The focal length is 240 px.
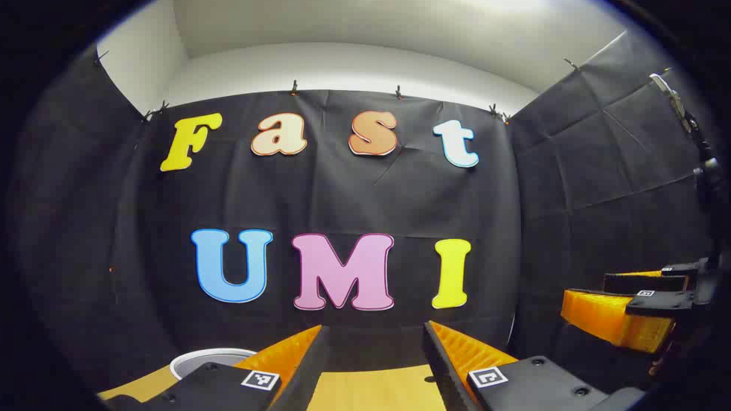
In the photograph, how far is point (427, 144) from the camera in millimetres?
896

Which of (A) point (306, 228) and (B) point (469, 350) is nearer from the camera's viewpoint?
(B) point (469, 350)

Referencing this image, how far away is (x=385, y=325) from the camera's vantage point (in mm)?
723

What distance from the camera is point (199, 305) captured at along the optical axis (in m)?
0.658

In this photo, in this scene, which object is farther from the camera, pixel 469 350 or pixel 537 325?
pixel 537 325

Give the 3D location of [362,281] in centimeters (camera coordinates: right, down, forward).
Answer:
(-1.2, 28.0, 74.2)

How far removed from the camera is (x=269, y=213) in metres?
0.761

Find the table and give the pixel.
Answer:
(371,400)

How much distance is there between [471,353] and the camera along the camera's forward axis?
0.279 ft

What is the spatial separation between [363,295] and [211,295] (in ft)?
1.828

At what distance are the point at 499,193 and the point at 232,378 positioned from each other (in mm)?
1018

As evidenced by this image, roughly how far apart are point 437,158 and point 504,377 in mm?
908

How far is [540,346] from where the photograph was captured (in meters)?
0.574

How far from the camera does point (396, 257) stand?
0.785m

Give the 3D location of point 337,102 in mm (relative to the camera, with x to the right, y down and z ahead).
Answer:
(-116, -488, 901)

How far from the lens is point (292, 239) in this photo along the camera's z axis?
0.751 meters

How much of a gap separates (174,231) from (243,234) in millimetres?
330
